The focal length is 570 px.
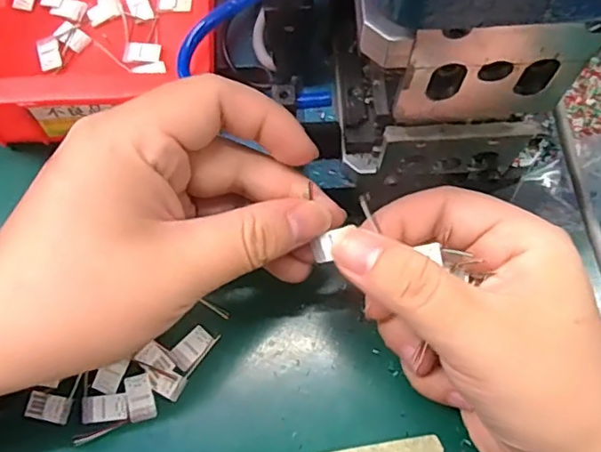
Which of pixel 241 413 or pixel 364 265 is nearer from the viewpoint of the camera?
pixel 364 265

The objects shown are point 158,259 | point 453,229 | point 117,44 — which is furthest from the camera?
point 117,44

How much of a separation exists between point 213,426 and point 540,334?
151mm

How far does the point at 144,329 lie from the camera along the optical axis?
0.19 metres

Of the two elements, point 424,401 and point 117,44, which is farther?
point 117,44

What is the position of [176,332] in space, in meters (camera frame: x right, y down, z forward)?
(-0.059, 0.051, 0.275)

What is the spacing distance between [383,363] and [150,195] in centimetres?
14.4

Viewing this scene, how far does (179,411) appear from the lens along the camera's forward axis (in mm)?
267

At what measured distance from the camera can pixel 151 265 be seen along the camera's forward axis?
0.611 ft

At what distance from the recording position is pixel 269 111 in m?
0.21

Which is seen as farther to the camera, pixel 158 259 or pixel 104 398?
pixel 104 398

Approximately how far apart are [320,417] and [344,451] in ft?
0.06

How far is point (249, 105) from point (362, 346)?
13.3 centimetres

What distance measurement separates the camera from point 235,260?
0.664ft

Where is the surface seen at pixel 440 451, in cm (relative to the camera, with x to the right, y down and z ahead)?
(6.3, 10.2, 26.0)

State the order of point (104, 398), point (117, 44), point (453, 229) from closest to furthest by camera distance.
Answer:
point (453, 229)
point (104, 398)
point (117, 44)

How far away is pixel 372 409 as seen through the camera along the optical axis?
0.27 meters

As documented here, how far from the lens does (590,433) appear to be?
0.19m

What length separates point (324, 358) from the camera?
274 mm

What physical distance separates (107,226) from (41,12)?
0.22 metres

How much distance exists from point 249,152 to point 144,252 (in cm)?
5.7

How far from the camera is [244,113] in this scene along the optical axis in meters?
0.20

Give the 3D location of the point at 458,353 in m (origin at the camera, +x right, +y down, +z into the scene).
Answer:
(0.053, 0.043, 0.193)
